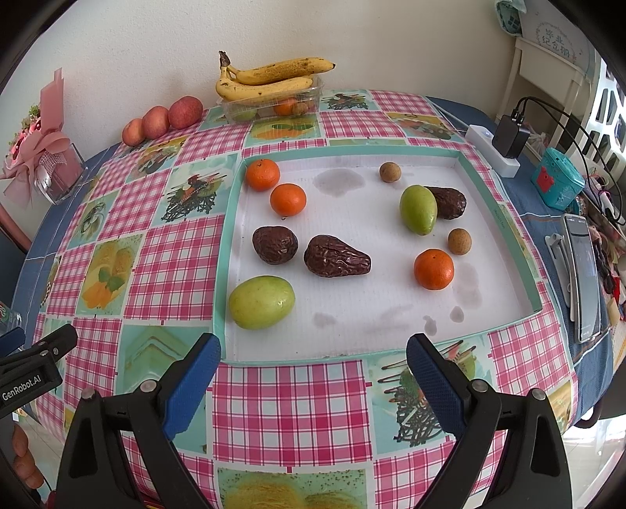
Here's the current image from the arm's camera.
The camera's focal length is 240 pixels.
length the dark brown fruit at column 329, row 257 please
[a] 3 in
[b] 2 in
[b] 2 in
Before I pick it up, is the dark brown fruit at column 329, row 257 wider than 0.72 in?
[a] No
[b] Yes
[b] Yes
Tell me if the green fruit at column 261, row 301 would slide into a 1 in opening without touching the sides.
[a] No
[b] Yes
[a] No
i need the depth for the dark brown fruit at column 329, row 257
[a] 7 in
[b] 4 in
[a] 7 in
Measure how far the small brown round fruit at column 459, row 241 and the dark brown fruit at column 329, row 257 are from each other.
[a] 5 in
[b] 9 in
[a] 5 in
